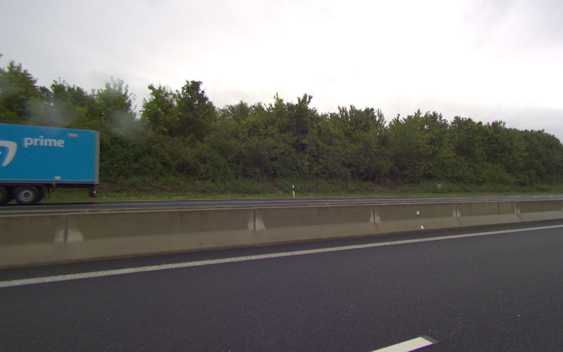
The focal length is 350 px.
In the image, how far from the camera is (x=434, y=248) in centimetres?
741

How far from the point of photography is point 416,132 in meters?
47.4

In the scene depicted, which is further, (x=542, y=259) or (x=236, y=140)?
(x=236, y=140)

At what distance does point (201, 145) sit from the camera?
110ft

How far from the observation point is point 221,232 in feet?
24.2

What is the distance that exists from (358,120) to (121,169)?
3303 centimetres

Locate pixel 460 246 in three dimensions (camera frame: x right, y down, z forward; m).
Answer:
(3.99, 1.51, 7.57)

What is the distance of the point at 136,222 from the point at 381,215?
20.3ft

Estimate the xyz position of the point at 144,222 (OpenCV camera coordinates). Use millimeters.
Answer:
(-2588, 855, 6759)

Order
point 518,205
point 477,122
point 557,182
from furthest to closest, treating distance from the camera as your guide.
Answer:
point 557,182 > point 477,122 > point 518,205

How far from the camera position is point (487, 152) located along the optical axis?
6255 centimetres

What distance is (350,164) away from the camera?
133 ft

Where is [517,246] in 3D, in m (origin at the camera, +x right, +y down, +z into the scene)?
(5.25, 1.51, 7.49)

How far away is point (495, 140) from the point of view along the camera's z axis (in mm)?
63601

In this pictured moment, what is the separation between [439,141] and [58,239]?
56578mm

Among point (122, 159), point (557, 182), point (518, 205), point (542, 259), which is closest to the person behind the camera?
point (542, 259)

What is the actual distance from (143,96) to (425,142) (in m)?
39.7

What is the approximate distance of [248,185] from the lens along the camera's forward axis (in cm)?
3214

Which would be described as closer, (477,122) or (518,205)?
(518,205)

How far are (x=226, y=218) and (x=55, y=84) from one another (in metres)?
29.6

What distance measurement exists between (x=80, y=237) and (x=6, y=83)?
29.5 m

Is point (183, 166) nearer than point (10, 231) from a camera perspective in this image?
No

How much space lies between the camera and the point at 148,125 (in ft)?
101
